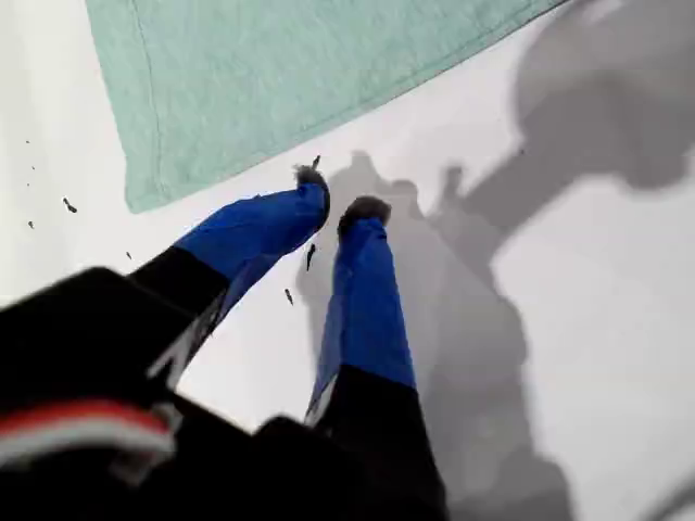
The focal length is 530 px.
What distance is there between the point at (459, 384) and the point at (463, 251), in mm? Answer: Approx. 48 millimeters.
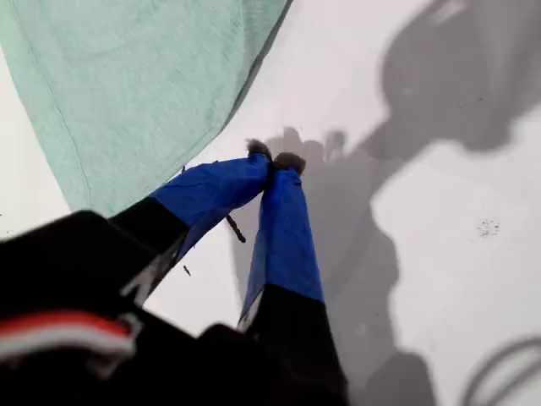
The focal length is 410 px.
What distance is there between the point at (341, 178) and the point at (404, 78), in mm? Answer: Approx. 51 millimeters.
